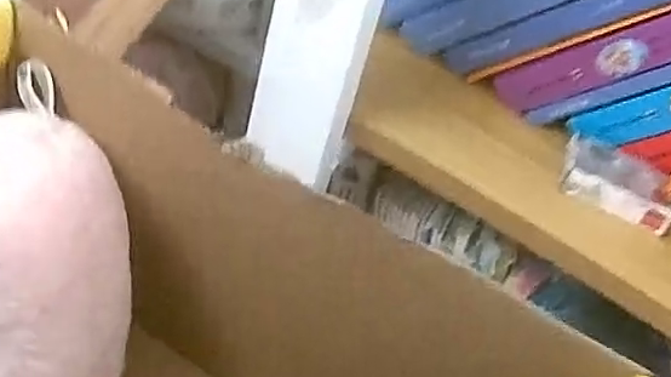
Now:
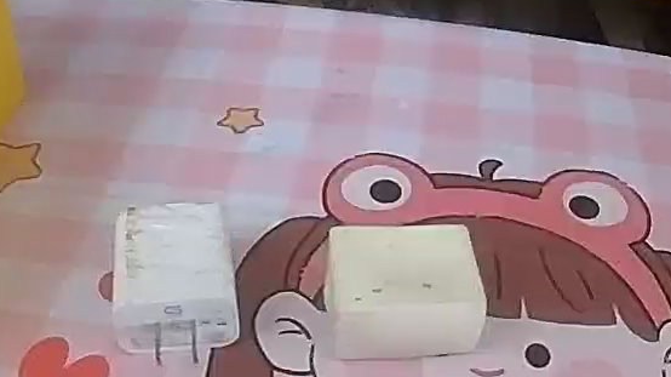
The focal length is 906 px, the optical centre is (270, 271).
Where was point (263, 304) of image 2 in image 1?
out of view
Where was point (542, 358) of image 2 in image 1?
out of view
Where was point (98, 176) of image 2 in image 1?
out of view
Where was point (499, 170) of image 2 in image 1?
out of view
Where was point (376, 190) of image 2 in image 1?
out of view
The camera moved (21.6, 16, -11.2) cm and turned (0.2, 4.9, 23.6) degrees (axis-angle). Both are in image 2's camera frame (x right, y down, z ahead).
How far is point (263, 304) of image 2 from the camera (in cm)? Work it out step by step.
Match in image 1: out of view, so can't triangulate
Depth ≈ 34.4 cm
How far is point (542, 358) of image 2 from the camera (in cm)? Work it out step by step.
Match in image 1: out of view, so can't triangulate
Depth ≈ 32.2 cm
